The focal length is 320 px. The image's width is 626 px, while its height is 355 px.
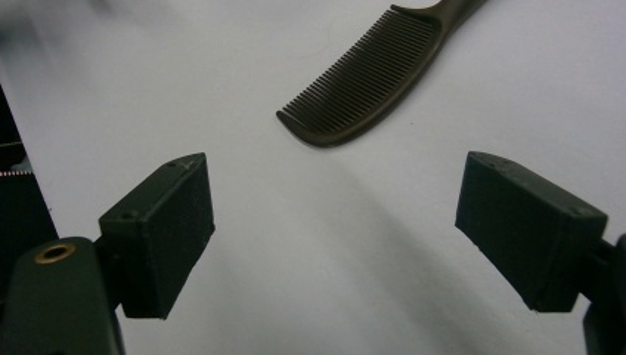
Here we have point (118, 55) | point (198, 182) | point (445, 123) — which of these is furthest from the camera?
point (118, 55)

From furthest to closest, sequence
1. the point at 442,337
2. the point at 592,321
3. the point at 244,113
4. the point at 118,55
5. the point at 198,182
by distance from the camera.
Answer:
the point at 118,55 → the point at 244,113 → the point at 442,337 → the point at 198,182 → the point at 592,321

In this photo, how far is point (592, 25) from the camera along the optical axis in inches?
6.81

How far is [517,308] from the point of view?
0.12 meters

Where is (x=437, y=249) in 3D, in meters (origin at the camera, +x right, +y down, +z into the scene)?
(0.054, 0.031, 0.138)

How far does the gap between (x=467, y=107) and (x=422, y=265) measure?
8.7 centimetres

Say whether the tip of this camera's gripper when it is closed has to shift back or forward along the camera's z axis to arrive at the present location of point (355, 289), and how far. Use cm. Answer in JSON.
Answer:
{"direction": "forward", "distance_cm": 2.6}

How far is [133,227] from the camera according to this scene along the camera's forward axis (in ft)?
0.22

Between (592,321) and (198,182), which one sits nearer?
(592,321)

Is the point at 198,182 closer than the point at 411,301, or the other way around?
the point at 198,182

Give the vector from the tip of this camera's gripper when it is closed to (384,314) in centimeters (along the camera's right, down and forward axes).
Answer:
(2.1, 5.0, 1.9)

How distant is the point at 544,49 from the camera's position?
0.569ft

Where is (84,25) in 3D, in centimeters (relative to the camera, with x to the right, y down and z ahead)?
(-21.3, -14.1, 29.8)

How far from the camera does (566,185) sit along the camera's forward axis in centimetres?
13.9

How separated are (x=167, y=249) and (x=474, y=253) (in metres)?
0.12

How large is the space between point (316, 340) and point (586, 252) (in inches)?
3.95

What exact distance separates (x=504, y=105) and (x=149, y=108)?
22.1 centimetres

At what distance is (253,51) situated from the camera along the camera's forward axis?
0.23 m

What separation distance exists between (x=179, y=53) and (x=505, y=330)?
0.863ft

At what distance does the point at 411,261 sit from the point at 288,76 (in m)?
0.14

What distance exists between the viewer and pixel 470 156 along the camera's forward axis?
0.10 metres

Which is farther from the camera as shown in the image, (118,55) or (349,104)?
(118,55)

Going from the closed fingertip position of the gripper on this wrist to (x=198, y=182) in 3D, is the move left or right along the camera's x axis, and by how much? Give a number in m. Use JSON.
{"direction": "left", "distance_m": 0.042}

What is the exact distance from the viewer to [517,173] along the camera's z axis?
83 mm

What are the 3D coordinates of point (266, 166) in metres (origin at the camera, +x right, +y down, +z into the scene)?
(-0.026, -0.006, 0.179)

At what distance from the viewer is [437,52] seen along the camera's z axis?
0.615 ft

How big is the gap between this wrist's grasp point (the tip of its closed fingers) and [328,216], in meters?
0.05
